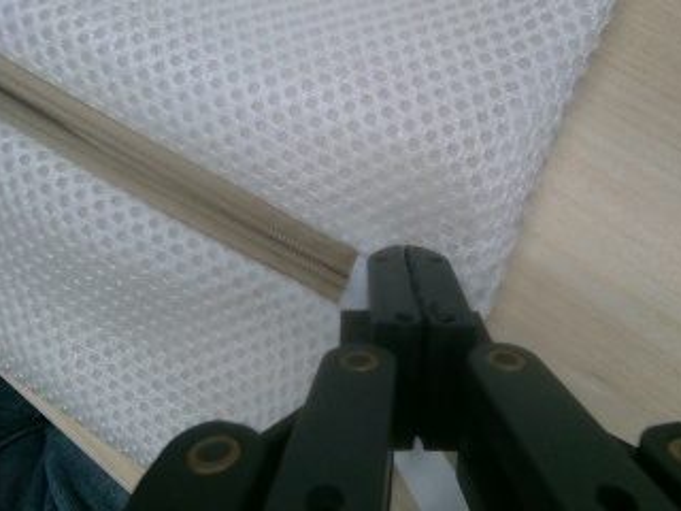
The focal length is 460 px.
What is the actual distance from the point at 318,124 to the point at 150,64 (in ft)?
0.139

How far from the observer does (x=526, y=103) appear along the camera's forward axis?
10.4 cm

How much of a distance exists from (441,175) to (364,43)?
1.75 inches

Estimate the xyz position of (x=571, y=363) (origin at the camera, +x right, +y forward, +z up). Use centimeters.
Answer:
(5.5, 10.8, -2.6)

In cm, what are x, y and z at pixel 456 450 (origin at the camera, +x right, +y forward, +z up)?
(1.8, 7.2, -3.1)

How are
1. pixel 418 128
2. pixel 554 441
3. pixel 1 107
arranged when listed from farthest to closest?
pixel 1 107, pixel 418 128, pixel 554 441

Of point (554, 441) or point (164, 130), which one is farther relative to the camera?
point (164, 130)

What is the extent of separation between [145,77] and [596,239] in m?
0.111

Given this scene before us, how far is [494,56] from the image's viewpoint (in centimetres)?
10.7

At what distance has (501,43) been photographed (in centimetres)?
10.7

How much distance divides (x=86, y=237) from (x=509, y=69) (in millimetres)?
104

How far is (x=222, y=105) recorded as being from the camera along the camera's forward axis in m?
0.102

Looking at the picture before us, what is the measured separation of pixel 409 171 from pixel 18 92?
0.322 feet

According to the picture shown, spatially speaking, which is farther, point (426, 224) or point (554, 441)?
point (426, 224)

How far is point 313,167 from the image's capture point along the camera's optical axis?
3.89 inches

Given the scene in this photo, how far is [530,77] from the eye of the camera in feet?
0.343

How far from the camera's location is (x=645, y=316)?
104 millimetres

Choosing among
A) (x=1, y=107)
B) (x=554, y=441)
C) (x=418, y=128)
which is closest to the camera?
(x=554, y=441)

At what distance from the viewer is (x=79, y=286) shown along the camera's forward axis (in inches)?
4.34

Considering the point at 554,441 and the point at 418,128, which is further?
the point at 418,128

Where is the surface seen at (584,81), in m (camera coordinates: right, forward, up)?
(0.058, 0.107, 0.041)

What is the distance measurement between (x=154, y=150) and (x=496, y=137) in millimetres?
79

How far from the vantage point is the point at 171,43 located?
12.2 cm
